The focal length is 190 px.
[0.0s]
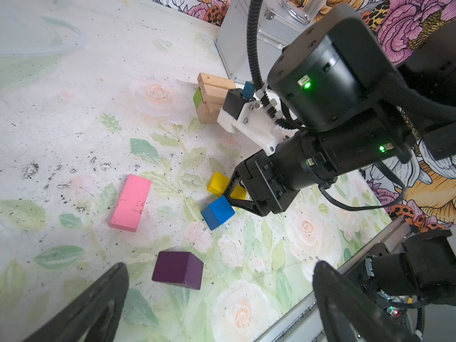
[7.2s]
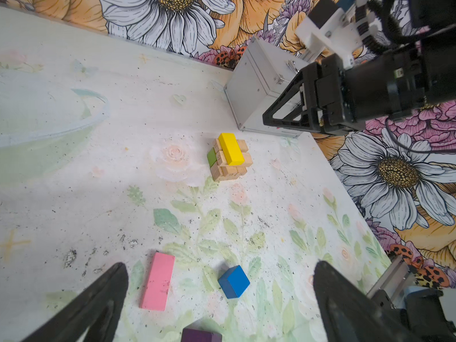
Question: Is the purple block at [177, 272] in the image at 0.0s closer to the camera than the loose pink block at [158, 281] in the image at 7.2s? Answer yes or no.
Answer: yes

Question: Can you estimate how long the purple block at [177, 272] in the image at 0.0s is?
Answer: 2.2 inches

